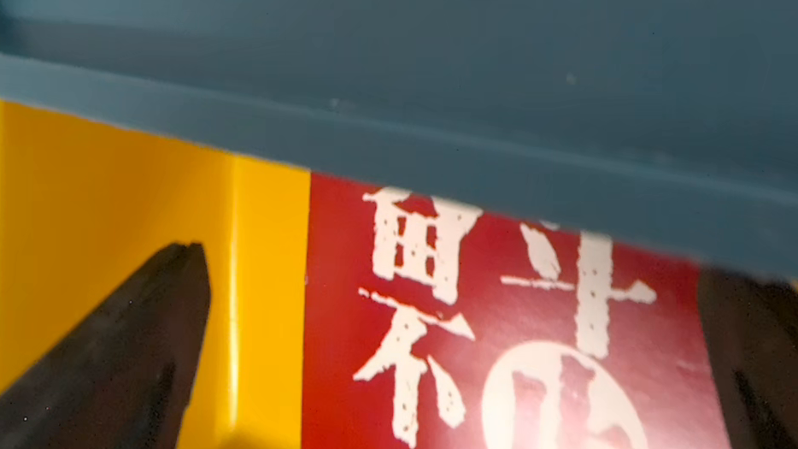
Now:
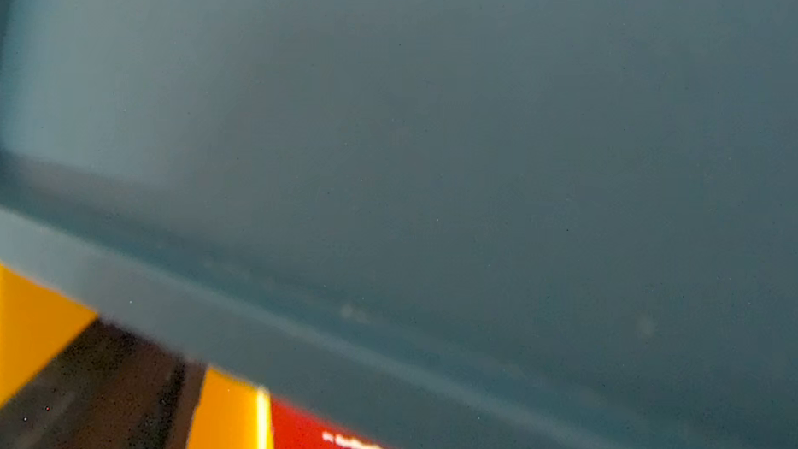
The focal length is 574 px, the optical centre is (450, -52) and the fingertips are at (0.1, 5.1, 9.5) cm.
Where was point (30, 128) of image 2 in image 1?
out of view
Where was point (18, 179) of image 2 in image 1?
[26, 37]
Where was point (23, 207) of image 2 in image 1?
[36, 55]
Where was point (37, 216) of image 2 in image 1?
[50, 59]
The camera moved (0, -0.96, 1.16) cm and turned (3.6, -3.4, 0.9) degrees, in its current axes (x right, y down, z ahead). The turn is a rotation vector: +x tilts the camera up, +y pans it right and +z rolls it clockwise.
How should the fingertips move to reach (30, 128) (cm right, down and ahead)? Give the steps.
In image 1: out of view, so can't triangulate
Estimated depth ≈ 8.6 cm
Right of the camera ≈ -6.3 cm
Down from the camera ≈ 2.5 cm
Offset = (right, down, depth) - fingertips = (-6.3, 2.5, 8.6) - (0.1, 5.1, 9.5) = (-6.4, -2.6, -0.9) cm
Between the fingers? no
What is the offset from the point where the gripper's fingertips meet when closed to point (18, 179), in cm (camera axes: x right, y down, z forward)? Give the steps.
In image 1: (26, 37)
Lens distortion: small, but non-square pixels can throw off triangulation
Estimated depth ≈ 8.5 cm
Right of the camera ≈ -6.4 cm
Down from the camera ≈ 3.2 cm
Offset = (right, down, depth) - fingertips = (-6.4, 3.2, 8.5) - (0.1, 5.1, 9.5) = (-6.5, -1.9, -1.0) cm
Between the fingers? no
